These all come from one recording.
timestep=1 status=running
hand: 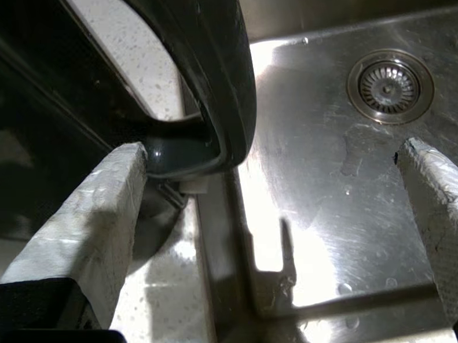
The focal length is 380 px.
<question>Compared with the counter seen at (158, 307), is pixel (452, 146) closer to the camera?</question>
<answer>Nope</answer>
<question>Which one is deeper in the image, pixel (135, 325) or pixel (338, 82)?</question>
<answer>pixel (338, 82)</answer>
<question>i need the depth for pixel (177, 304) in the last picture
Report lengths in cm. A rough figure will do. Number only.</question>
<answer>25</answer>
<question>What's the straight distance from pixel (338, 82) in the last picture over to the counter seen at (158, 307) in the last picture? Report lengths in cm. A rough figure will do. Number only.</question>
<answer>40</answer>
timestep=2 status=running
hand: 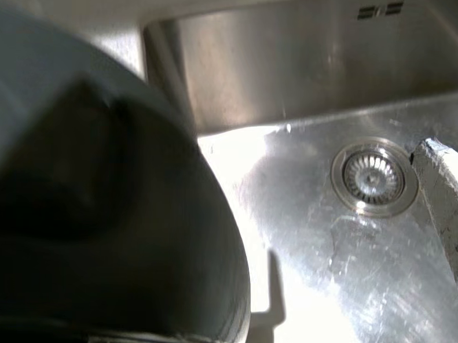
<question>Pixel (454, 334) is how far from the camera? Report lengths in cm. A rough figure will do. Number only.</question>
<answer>43</answer>
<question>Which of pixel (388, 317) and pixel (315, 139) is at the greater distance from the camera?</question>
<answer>pixel (315, 139)</answer>
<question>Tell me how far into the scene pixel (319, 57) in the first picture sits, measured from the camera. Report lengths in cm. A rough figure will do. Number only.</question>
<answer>53</answer>
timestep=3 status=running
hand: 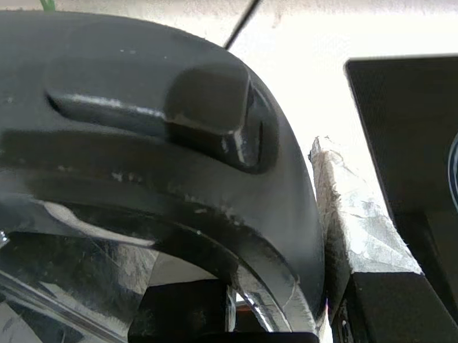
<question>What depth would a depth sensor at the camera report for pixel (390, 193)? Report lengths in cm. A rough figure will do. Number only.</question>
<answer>36</answer>
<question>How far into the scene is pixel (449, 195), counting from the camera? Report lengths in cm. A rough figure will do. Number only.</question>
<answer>36</answer>
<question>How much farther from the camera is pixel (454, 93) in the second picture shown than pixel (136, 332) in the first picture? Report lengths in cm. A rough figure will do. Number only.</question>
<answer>29</answer>
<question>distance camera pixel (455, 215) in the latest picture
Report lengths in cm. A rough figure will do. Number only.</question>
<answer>35</answer>
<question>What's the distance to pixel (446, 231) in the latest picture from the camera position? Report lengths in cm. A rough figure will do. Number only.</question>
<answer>34</answer>
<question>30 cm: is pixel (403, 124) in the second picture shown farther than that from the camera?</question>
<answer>Yep</answer>
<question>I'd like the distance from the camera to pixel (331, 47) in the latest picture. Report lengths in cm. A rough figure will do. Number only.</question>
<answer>43</answer>
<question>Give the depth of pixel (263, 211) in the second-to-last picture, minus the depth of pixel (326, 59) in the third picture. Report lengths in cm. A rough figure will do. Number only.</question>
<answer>8</answer>
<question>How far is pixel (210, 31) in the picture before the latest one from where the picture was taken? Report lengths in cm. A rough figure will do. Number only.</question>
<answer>39</answer>
